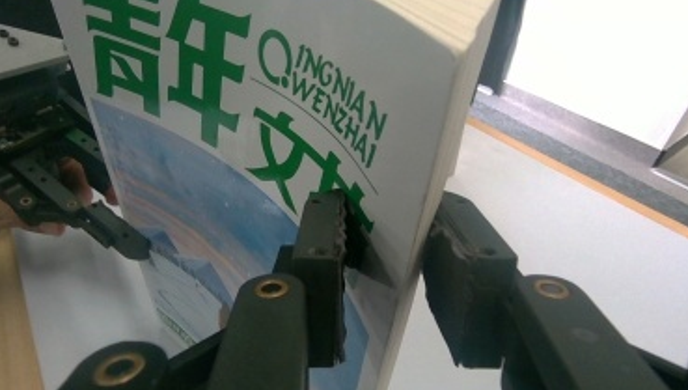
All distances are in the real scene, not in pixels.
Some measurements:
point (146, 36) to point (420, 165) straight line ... 0.096 m.
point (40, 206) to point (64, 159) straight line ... 0.053 m.
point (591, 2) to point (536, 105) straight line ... 0.471 m.
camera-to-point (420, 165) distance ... 0.075 m.
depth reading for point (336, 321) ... 0.076 m.
